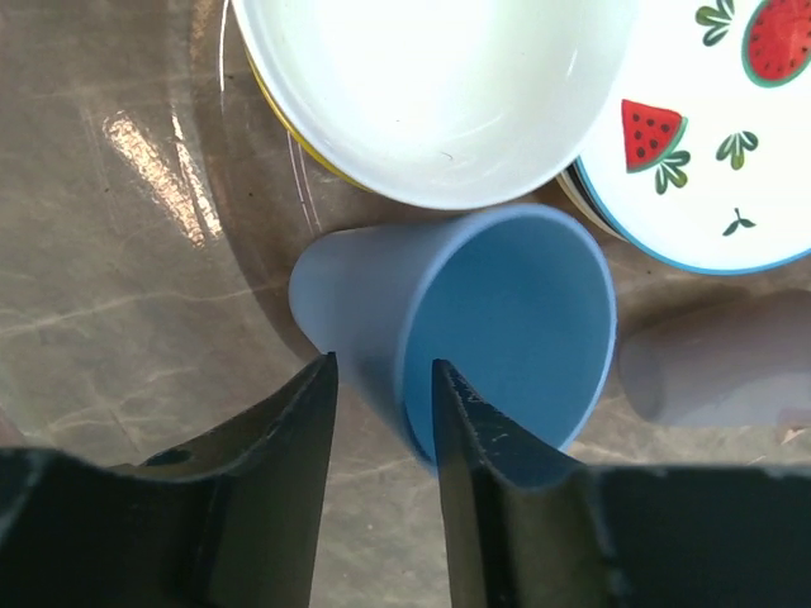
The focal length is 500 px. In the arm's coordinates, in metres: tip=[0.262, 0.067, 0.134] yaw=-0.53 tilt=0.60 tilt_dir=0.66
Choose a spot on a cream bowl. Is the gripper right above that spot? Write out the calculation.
Cream bowl: at (446, 104)
Going straight down, the gripper lands at: (384, 366)
Error right in the picture: about 0.039 m
Error up in the picture: about 0.078 m
Picture right, in the arm's axes = (cos(yaw), sin(yaw)) = (cos(-0.53), sin(-0.53)) = (0.863, -0.506)
Picture up, in the arm's axes = (-sin(yaw), cos(yaw)) = (0.506, 0.863)
Move = error right * picture right + error up * picture up = 0.039 * (0.863, -0.506) + 0.078 * (0.506, 0.863) = (0.073, 0.048) m
Goal = tip + move = (0.262, 0.067) + (0.073, 0.048) = (0.335, 0.115) m
Length of the move = sqrt(0.073^2 + 0.048^2) = 0.087 m
Lined up (within 0.02 m)? 0.087 >= 0.02, so no
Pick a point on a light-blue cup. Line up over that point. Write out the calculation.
Light-blue cup: at (499, 291)
Going straight down, the gripper lands at: (384, 366)
Error right in the picture: about 0.054 m
Error up in the picture: about 0.009 m
Picture right, in the arm's axes = (cos(yaw), sin(yaw)) = (cos(-0.53), sin(-0.53)) = (0.863, -0.506)
Picture up, in the arm's axes = (-sin(yaw), cos(yaw)) = (0.506, 0.863)
Move = error right * picture right + error up * picture up = 0.054 * (0.863, -0.506) + 0.009 * (0.506, 0.863) = (0.051, -0.020) m
Goal = tip + move = (0.262, 0.067) + (0.051, -0.020) = (0.313, 0.047) m
Length of the move = sqrt(0.051^2 + (-0.020)^2) = 0.055 m
Lined up already (within 0.02 m)? 0.055 >= 0.02, so no
